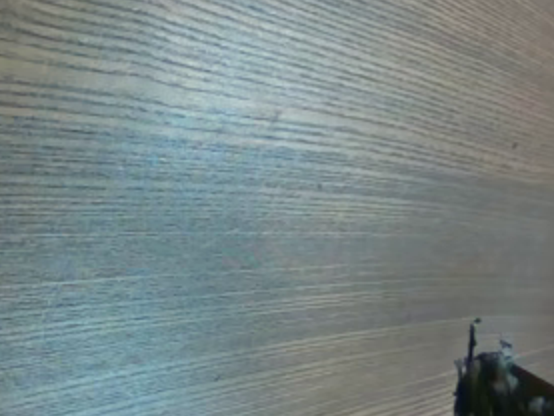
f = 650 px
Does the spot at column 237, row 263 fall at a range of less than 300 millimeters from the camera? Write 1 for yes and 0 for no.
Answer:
1
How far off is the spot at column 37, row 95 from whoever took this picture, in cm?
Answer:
about 15.4 centimeters
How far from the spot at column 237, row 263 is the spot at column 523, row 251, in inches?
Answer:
about 9.8 inches
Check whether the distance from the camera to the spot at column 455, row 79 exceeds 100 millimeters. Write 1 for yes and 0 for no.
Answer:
1
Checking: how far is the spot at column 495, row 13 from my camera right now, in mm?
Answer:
about 303 millimeters
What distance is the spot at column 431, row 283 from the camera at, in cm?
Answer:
about 35.0 centimeters
